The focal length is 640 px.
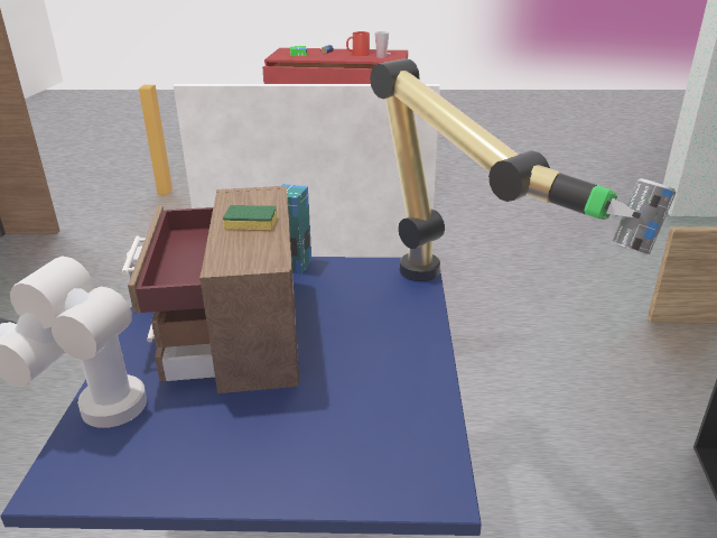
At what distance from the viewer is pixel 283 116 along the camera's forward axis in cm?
187.8

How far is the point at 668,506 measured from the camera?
175.9 centimetres

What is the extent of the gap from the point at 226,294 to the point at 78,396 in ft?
1.25

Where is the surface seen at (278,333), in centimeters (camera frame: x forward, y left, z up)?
(119.0, 14.9, -12.0)

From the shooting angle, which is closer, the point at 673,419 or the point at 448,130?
the point at 448,130

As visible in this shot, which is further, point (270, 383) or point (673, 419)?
point (673, 419)

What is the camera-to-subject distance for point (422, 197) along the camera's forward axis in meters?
1.53

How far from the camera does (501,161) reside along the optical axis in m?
1.18

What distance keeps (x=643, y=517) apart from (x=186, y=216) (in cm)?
143.6

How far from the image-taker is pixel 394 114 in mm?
1482

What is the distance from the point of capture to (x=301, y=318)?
4.802 ft

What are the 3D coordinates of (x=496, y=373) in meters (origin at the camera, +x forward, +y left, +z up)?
(2.264, -0.492, -0.372)

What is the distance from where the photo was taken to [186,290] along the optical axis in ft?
3.79

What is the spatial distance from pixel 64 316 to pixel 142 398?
229 mm

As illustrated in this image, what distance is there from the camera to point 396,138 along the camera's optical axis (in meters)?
1.50

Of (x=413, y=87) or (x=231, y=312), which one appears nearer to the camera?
(x=231, y=312)

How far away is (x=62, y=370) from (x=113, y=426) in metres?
1.31
